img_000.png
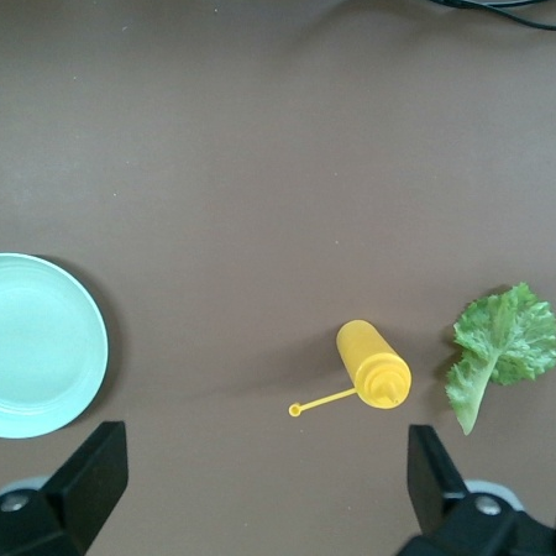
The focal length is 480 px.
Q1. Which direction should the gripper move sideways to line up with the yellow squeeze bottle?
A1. right

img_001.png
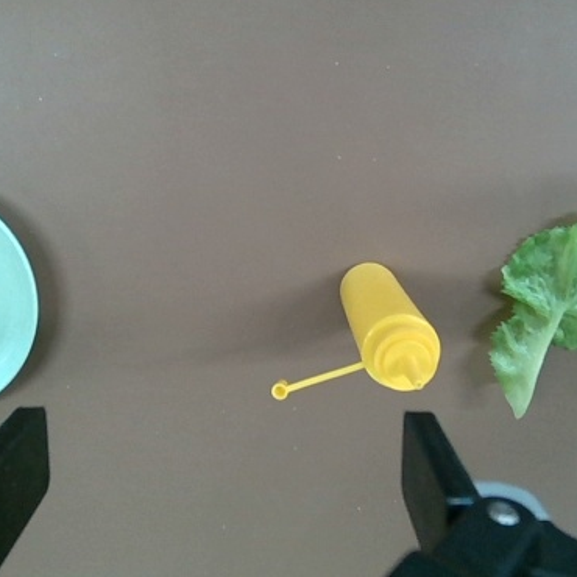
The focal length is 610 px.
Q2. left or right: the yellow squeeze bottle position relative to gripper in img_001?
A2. right

